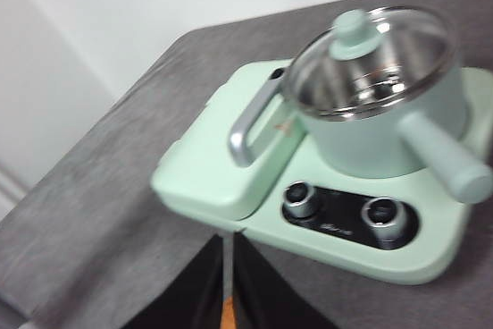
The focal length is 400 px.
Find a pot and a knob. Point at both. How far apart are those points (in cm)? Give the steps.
Pot: pixel (374, 88), depth ~ 35.8 cm
Knob: pixel (301, 198), depth ~ 38.9 cm
Gap across the image ~ 11.7 cm
Depth gap = 38.9 - 35.8 = 3.1 cm
Straight-line distance = sqrt(gap across the image**2 + depth gap**2) = sqrt(11.7**2 + 3.1**2) = 12.1 cm
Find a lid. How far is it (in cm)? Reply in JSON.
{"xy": [382, 55], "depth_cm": 36.0}
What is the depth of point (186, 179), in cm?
47.9
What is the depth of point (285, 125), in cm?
46.2
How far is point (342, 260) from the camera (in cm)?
35.2
